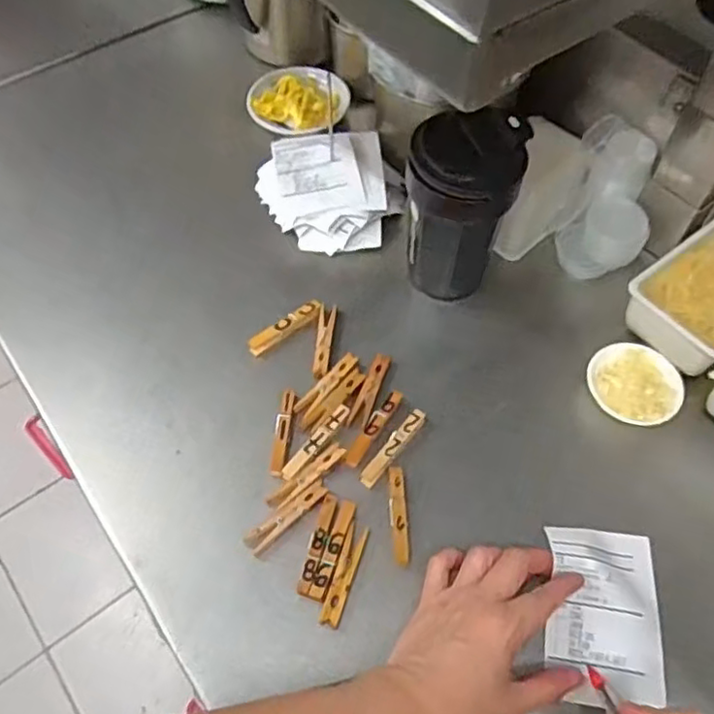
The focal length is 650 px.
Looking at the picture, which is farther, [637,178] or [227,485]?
[637,178]

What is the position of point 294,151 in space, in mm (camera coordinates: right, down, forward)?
(-61, -201, 640)

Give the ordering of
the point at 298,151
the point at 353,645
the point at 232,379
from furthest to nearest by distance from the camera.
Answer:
the point at 298,151 → the point at 232,379 → the point at 353,645

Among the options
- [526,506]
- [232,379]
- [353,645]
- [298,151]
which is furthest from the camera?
[298,151]

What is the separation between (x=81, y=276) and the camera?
2.004ft

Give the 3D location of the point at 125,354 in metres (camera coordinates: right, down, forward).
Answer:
(-0.202, -0.002, 0.570)

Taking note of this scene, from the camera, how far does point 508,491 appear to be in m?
0.50

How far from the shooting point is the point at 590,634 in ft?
1.45

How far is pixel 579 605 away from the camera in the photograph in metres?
0.45

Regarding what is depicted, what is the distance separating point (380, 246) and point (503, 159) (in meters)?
0.17

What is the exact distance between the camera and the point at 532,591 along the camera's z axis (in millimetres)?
431

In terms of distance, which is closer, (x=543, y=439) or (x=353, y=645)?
(x=353, y=645)

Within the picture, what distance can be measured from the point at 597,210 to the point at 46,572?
1.22 m

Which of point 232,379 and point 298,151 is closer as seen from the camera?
point 232,379

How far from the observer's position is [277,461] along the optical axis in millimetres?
494

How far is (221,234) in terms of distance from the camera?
630 mm

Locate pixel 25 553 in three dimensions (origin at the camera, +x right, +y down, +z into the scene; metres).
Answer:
(-0.663, 0.393, 1.305)

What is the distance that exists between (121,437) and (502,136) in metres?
0.38

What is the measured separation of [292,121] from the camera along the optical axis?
70.9 cm

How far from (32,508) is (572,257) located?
4.017ft

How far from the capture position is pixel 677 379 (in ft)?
1.72

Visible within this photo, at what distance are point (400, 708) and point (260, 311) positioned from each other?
0.35 m

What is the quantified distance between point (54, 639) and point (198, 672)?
38.60 inches
